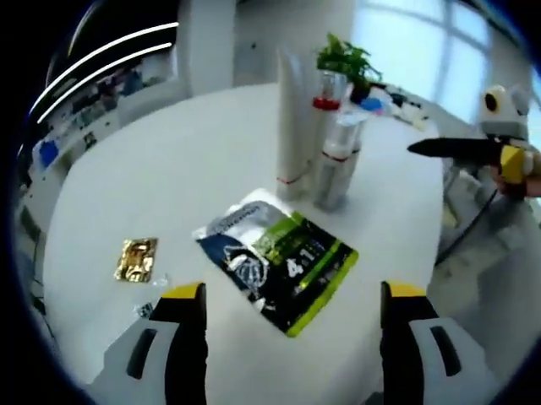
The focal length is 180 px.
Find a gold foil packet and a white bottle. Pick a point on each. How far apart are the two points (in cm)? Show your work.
Gold foil packet: pixel (138, 256), depth ~ 16.2 cm
White bottle: pixel (327, 193), depth ~ 21.3 cm
Offset in the image plane ~ 25.1 cm
Depth offset = 21.3 - 16.2 = 5.1 cm
Straight-line distance = sqrt(offset in the image plane**2 + depth offset**2) = sqrt(25.1**2 + 5.1**2) = 25.6 cm
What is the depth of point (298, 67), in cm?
12.7
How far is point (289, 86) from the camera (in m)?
0.134
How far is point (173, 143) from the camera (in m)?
0.359
